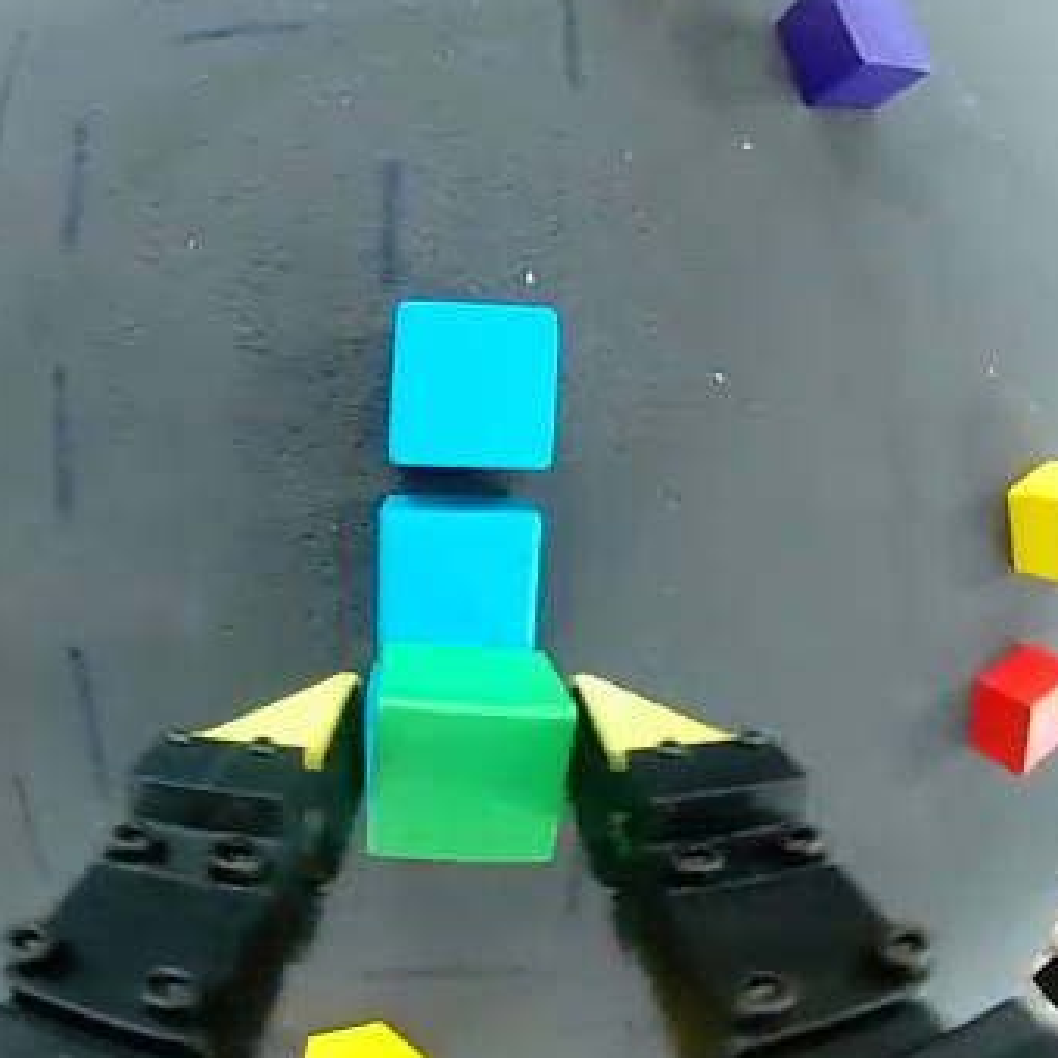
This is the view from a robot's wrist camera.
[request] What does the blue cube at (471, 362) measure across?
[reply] 2.9 centimetres
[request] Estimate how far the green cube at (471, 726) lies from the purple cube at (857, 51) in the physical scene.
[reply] 17.7 centimetres
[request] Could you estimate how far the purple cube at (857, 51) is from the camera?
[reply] 12.4 centimetres
